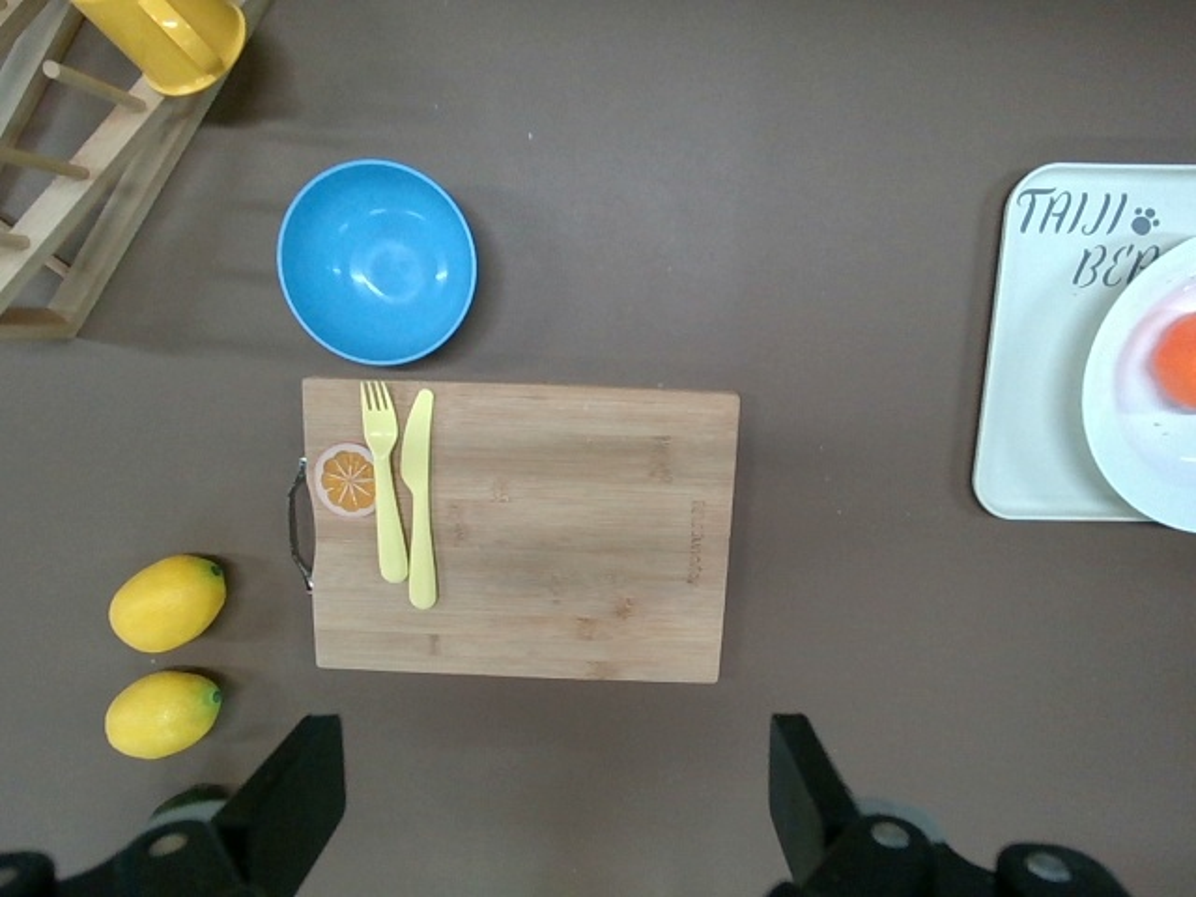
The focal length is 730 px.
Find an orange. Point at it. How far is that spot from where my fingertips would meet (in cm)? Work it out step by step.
Where the fingertips would meet: at (558, 730), depth ≈ 16.4 cm
Orange: at (342, 484), depth ≈ 55.4 cm
Forward = object depth - fingertip depth = 55.4 - 16.4 = 39.0 cm
Right of the fingertips ≈ -19.0 cm
Down from the fingertips ≈ -4.1 cm
Straight-line distance = sqrt(forward^2 + right^2 + down^2) = sqrt(39.0^2 + (-19.0)^2 + (-4.1)^2) = 43.6 cm
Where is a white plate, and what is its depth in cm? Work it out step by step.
Location: (1140, 434)
Opposite edges: (1139, 277), (1139, 511)
Span in pixels = 511 - 277 = 234 px
True span ≈ 17.8 cm
Depth = focal length * true span / span in pixels = 730 * 17.8 / 234 = 55.5 cm
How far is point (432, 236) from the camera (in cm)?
51.9
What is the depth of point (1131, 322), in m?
0.539
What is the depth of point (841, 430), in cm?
55.9
